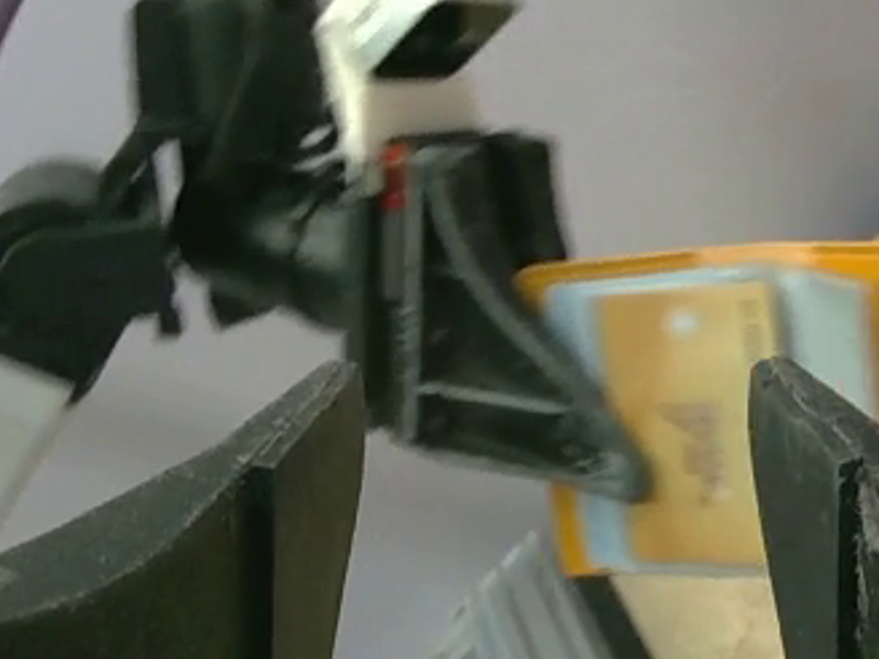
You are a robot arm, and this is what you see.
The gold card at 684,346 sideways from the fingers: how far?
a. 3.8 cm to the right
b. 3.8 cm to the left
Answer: a.
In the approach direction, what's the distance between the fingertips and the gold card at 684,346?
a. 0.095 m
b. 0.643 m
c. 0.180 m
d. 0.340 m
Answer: a.
